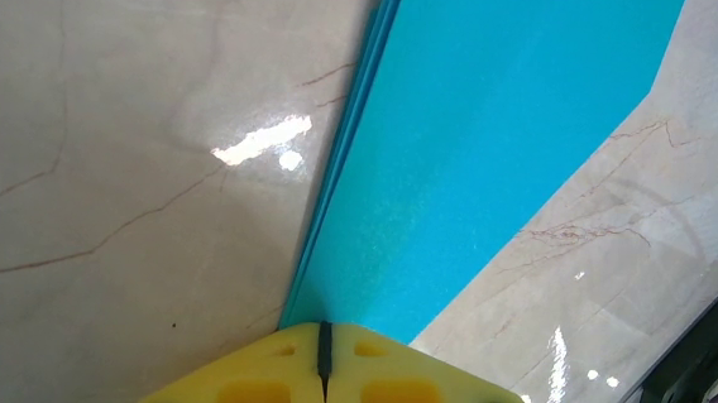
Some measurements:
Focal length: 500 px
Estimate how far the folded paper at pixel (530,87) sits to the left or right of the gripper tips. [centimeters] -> right: 4.2
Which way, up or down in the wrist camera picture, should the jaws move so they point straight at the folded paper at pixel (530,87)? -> up
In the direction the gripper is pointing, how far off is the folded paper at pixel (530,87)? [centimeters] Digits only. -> 2.8
